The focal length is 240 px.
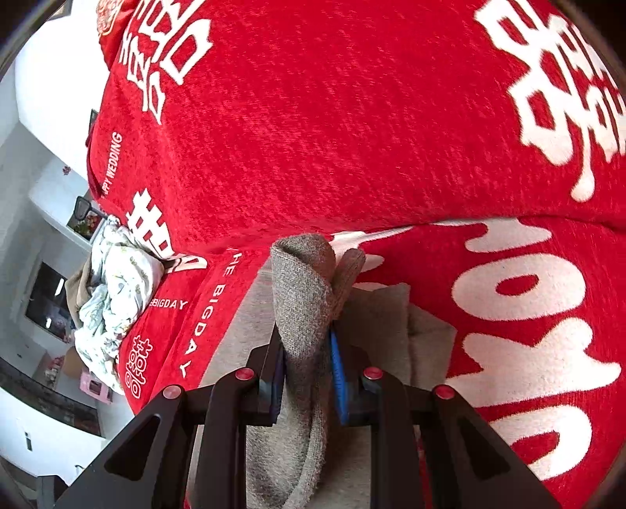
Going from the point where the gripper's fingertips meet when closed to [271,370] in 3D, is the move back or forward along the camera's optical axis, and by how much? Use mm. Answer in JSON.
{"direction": "back", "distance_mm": 49}

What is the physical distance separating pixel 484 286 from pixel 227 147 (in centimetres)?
29.1

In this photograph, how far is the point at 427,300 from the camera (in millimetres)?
193

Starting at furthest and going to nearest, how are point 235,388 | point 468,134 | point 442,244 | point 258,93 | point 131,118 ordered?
point 131,118
point 442,244
point 258,93
point 468,134
point 235,388

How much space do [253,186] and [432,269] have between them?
0.206 m

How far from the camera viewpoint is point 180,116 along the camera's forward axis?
0.236 metres

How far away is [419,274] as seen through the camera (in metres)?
0.214

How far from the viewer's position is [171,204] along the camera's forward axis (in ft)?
1.353

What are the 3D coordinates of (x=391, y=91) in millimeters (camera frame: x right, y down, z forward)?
(60, -125, 130)

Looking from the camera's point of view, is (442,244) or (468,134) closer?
(468,134)

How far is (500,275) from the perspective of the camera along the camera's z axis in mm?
159

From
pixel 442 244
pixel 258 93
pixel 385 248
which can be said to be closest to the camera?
pixel 258 93

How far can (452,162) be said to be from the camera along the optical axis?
0.464ft

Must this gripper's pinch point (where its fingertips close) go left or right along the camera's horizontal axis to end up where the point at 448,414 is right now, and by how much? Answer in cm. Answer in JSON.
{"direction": "right", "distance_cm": 4.1}

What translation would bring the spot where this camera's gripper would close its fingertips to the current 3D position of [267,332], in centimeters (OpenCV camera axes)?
(-3.7, 2.2, 8.0)

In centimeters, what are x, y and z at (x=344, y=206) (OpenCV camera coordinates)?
(3.6, -5.8, 22.1)

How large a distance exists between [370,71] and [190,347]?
45.1 centimetres

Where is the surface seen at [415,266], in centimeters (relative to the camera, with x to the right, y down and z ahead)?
(10.7, -0.1, 22.1)

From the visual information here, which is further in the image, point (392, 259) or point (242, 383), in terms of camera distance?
point (392, 259)

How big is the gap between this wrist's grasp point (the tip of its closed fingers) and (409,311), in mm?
103

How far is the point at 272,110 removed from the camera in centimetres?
18.2

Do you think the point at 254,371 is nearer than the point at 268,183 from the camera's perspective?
Yes

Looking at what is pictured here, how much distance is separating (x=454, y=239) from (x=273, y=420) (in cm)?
22.9

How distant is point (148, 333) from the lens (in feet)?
1.831

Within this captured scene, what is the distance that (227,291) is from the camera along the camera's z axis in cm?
41.2

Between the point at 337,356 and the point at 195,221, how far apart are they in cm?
35.6

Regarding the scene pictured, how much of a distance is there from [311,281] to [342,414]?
0.060m
